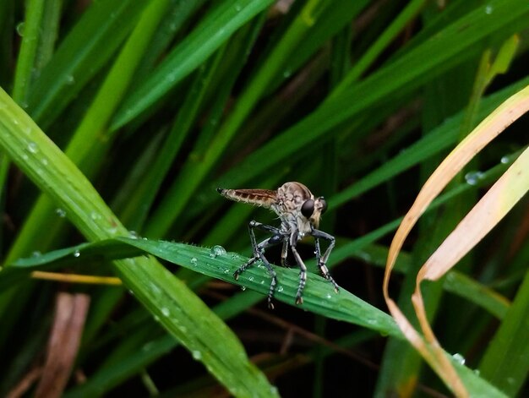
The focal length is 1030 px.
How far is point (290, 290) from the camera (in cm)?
10.1
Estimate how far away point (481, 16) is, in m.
0.12
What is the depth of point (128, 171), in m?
0.15
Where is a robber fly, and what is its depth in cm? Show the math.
Pixel: (289, 231)
Edge pixels: (268, 189), (302, 302)
Size in the image = sqrt((302 - 268)^2 + (302 - 189)^2) = 118 px
Real size: about 1.4 cm
Distance from the camera = focal length * real size / size in the image = 1030 * 1.4 / 118 = 12.2 cm
